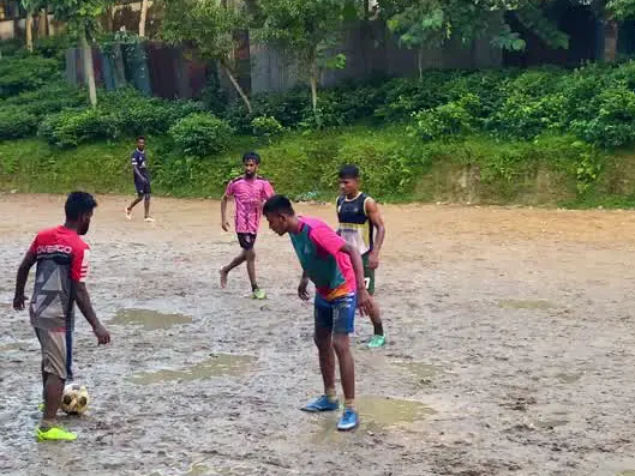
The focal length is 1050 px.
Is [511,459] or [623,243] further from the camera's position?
[623,243]

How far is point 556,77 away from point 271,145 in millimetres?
6663

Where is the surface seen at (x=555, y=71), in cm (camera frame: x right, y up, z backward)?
(503, 358, -2303)

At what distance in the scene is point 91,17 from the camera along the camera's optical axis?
28472 millimetres

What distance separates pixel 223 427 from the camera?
7215mm

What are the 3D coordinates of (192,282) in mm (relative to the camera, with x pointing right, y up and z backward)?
(-1592, -565, -13296)

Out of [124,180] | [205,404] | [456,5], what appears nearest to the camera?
[205,404]

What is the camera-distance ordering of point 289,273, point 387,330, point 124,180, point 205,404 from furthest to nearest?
point 124,180 → point 289,273 → point 387,330 → point 205,404

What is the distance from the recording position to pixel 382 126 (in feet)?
80.7

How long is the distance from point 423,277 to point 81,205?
708 cm

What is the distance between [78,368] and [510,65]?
61.2 ft

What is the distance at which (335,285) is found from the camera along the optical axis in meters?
7.19

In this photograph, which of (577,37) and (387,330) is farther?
(577,37)

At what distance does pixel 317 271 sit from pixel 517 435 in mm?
1647

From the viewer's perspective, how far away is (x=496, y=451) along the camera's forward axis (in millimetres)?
6679

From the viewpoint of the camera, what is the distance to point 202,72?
101ft

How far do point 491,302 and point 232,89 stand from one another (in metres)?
18.5

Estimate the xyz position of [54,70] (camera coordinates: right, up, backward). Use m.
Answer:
(-10.38, 6.64, -40.42)

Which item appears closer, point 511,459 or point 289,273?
point 511,459

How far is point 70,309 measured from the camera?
23.5ft

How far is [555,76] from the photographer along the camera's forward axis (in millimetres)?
22686

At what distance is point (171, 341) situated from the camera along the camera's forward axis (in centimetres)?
998

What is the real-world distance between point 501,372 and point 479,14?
53.8 ft
